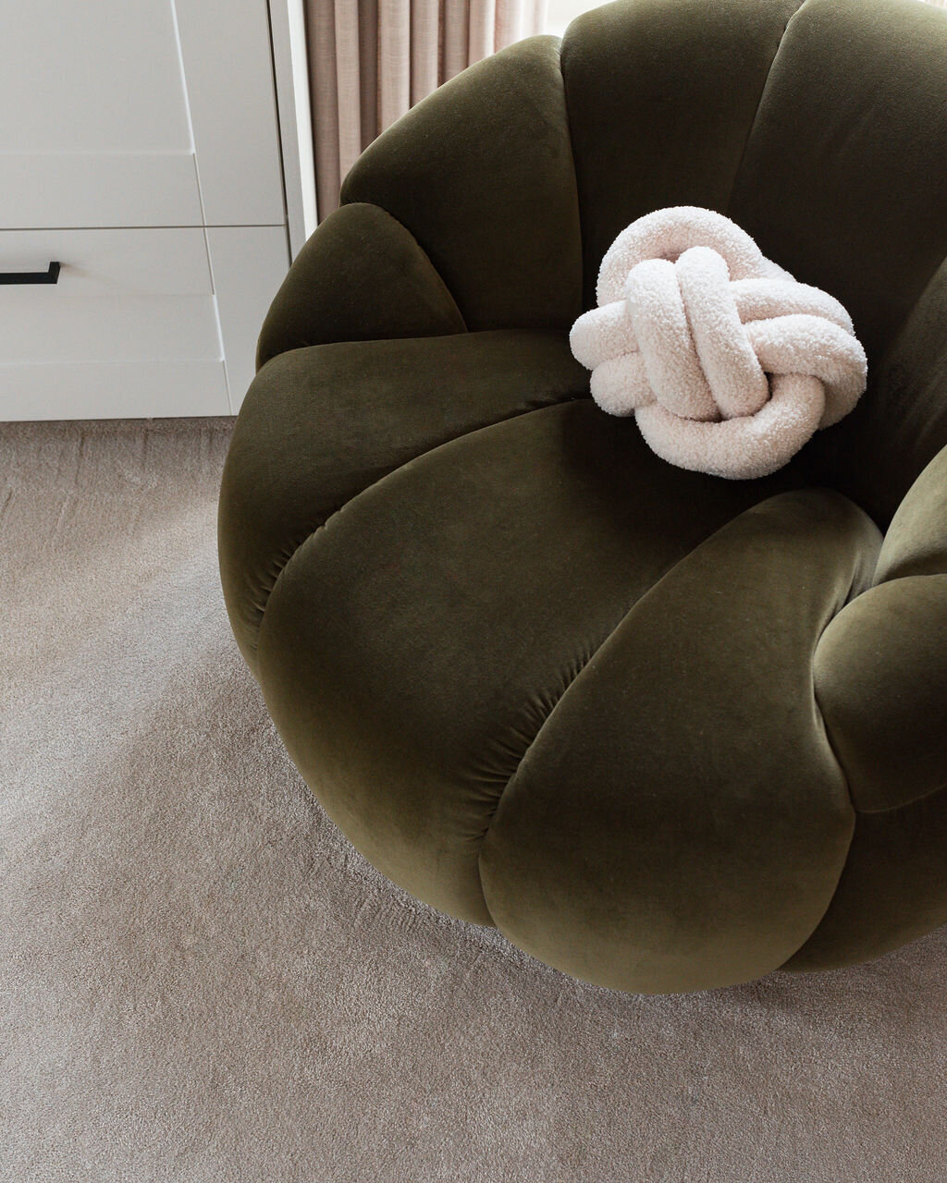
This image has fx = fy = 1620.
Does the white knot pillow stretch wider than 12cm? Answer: Yes.
